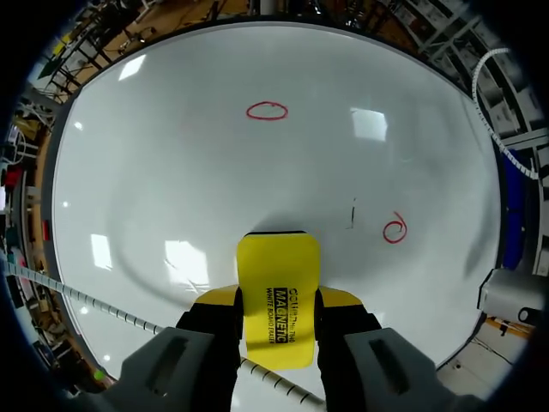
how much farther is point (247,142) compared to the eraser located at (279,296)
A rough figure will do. 4 centimetres.
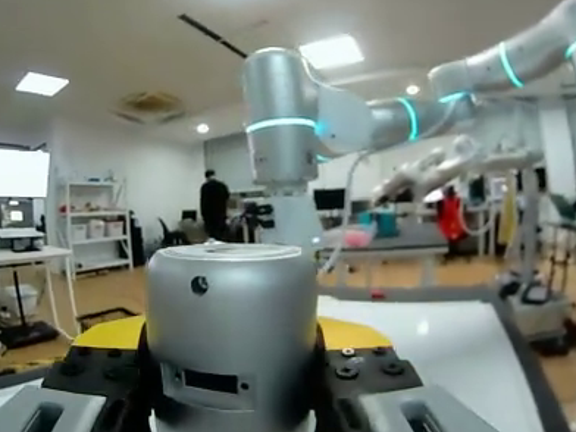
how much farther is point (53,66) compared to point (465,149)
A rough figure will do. 103 centimetres.
